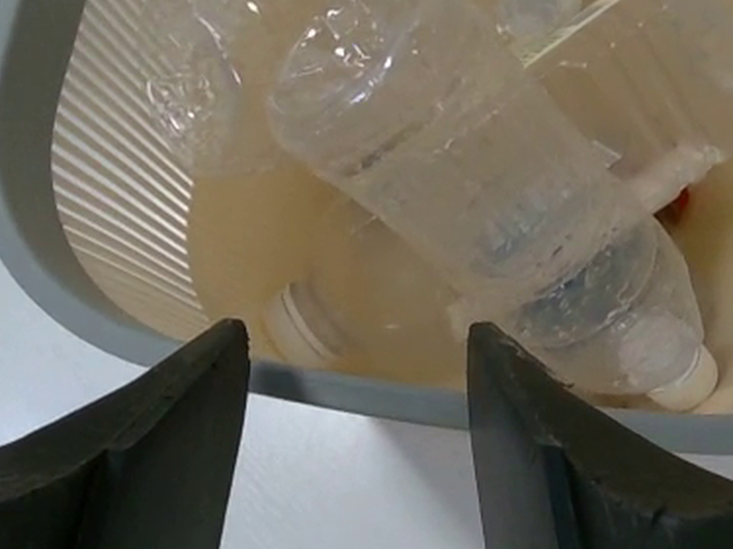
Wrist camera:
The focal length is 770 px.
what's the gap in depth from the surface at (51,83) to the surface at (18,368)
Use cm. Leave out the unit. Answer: 28.5
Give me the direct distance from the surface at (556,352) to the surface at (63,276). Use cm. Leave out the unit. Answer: 14.7
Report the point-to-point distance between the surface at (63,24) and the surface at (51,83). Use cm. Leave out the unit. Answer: 2.0
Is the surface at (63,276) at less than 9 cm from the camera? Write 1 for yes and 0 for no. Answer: 0
